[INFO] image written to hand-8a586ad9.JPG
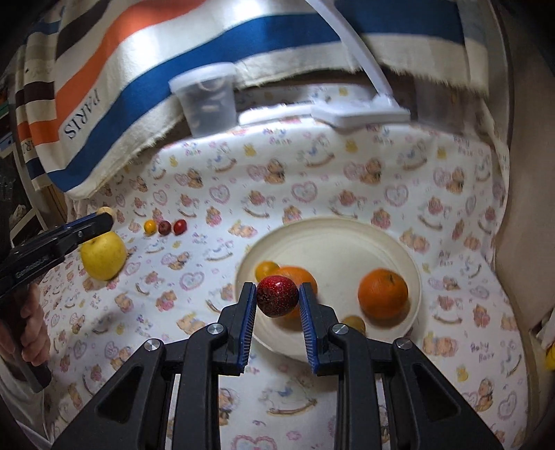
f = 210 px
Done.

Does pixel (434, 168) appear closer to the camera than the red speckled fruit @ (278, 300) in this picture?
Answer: No
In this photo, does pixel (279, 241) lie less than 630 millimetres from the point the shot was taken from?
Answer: Yes
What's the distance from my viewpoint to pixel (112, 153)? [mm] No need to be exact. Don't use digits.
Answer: Two hundred sixty-eight millimetres
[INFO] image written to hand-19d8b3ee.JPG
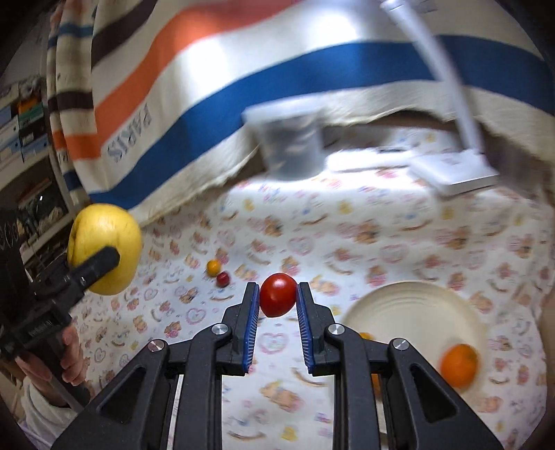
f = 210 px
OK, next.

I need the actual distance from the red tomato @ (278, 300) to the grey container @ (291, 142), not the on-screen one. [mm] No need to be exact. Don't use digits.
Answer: One hundred ninety-four millimetres
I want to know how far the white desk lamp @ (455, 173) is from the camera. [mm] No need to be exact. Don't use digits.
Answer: One hundred seventy-three millimetres
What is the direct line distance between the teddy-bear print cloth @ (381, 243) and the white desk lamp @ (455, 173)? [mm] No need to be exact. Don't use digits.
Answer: One hundred thirty-two millimetres
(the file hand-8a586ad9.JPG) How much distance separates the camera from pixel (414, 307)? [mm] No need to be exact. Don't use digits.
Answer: One hundred fifty-eight millimetres
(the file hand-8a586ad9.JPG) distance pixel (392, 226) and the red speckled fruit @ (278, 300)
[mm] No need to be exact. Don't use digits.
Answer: Two hundred thirty-six millimetres
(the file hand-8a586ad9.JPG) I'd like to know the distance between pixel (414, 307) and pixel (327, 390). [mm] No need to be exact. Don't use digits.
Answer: One hundred seven millimetres
